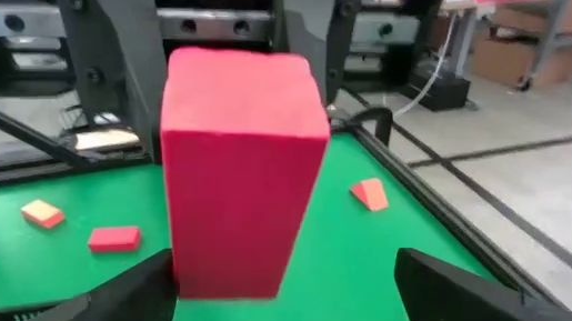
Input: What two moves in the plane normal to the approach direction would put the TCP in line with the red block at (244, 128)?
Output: Shift 12 mm left and 46 mm up.
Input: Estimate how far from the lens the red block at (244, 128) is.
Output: Close to 61 mm.
